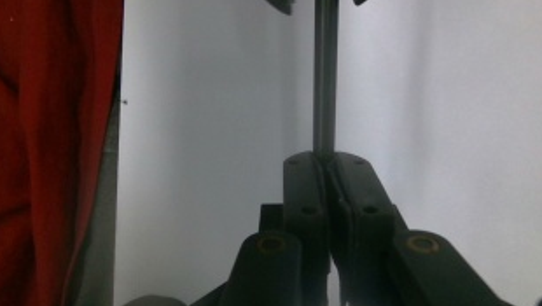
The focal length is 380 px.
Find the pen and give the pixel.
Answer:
(324,63)

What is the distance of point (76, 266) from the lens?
0.24 metres

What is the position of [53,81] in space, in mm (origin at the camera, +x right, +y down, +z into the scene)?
(-118, -39, 213)

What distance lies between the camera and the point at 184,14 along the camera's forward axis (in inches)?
6.41

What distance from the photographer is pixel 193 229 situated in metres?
0.17

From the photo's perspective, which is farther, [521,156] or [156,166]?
[156,166]

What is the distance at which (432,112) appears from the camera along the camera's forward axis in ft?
0.48

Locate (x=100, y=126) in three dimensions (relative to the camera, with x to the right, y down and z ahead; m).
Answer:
(-0.098, -0.015, 0.225)

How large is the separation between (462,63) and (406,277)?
0.11 meters

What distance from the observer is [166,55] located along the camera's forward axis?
6.48 inches

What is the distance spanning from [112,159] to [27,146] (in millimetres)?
43

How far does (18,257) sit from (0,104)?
0.303 feet

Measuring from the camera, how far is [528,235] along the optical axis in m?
0.14

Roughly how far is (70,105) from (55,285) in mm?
111

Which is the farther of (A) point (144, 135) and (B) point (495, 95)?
(A) point (144, 135)

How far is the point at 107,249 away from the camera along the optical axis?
9.37 inches

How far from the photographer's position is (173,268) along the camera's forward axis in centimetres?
16.7

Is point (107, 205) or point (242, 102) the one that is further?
point (107, 205)
